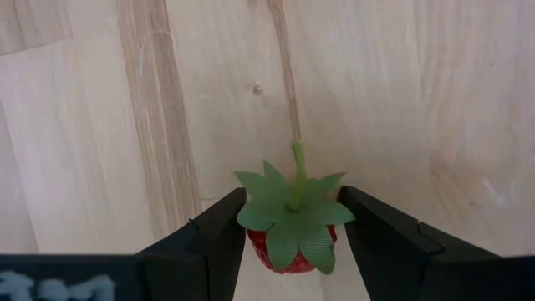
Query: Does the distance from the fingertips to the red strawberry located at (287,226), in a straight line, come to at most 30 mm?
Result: yes
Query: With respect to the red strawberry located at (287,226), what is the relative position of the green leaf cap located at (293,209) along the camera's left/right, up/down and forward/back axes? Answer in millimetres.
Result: right by 2 mm, up by 5 mm, forward by 4 mm
